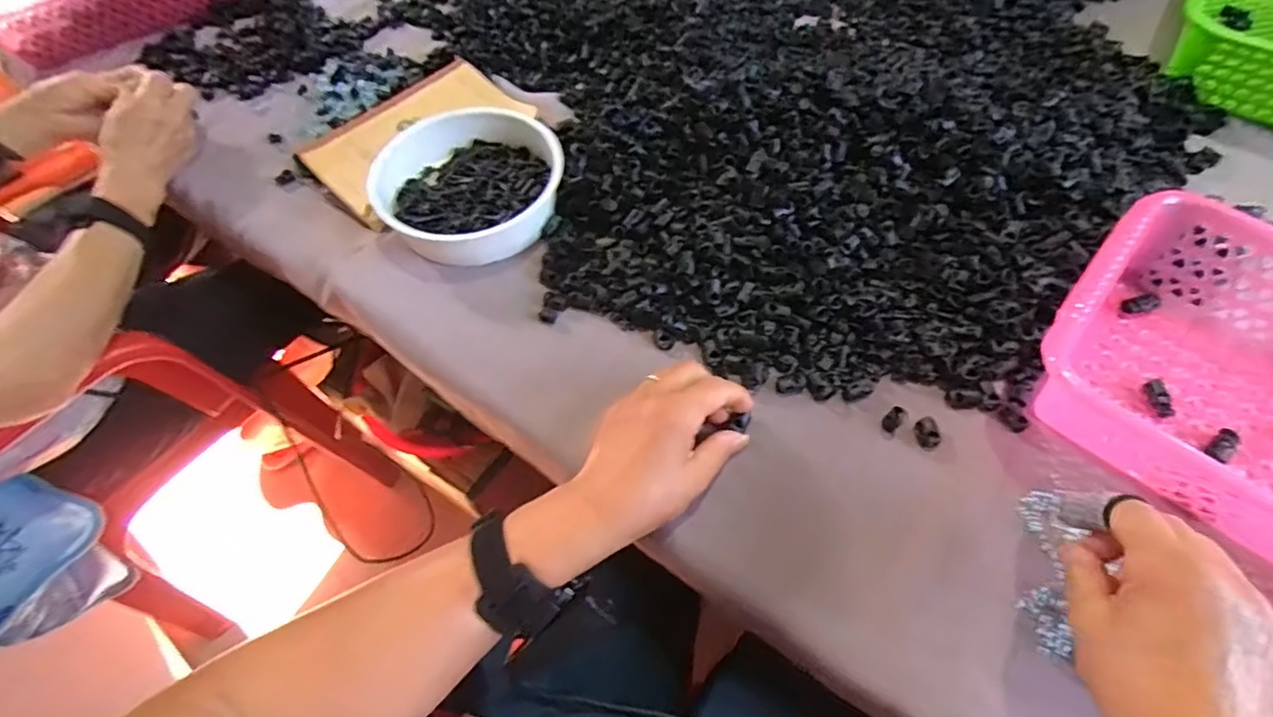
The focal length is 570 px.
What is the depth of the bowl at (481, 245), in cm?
52.0
